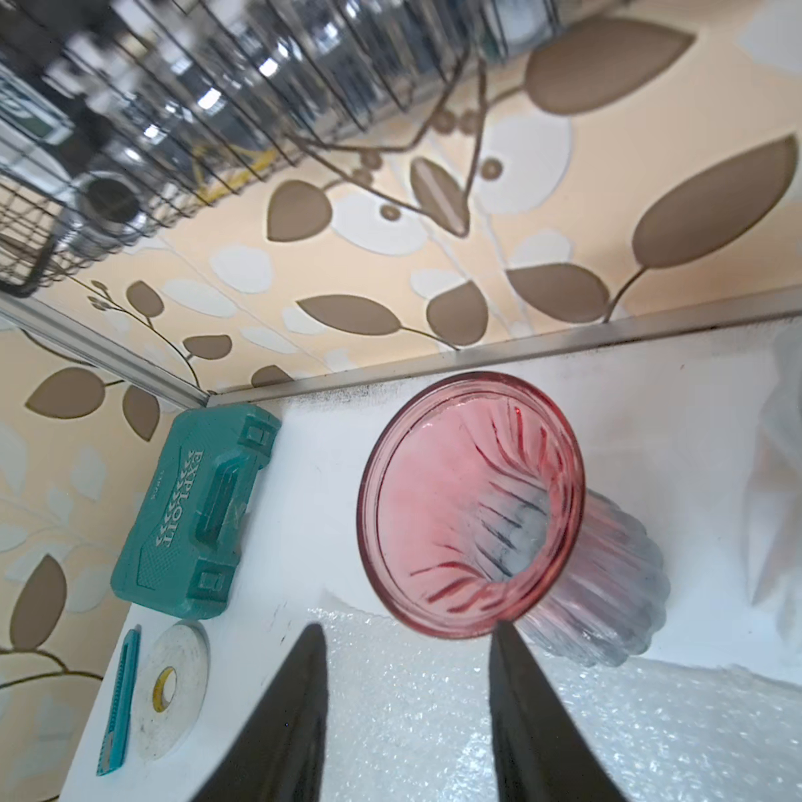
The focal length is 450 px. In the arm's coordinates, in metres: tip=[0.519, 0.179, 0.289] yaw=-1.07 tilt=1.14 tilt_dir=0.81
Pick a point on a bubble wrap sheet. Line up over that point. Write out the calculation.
Bubble wrap sheet: pixel (690, 733)
Spot straight below the gripper: (638, 695)
Error right in the picture ≈ 0.023 m
Error up in the picture ≈ -0.018 m
Picture right, in the arm's axes = (cos(yaw), sin(yaw)) = (cos(-1.07), sin(-1.07)) = (0.480, -0.877)
Picture up, in the arm's axes = (-sin(yaw), cos(yaw)) = (0.877, 0.480)
Move = error right * picture right + error up * picture up = 0.023 * (0.480, -0.877) + (-0.018) * (0.877, 0.480) = (-0.005, -0.029) m
Goal = tip + move = (0.519, 0.179) + (-0.005, -0.029) = (0.514, 0.150) m
Length of the move = sqrt((-0.005)^2 + (-0.029)^2) = 0.029 m
Already lined up (within 0.02 m)? 0.029 >= 0.02, so no
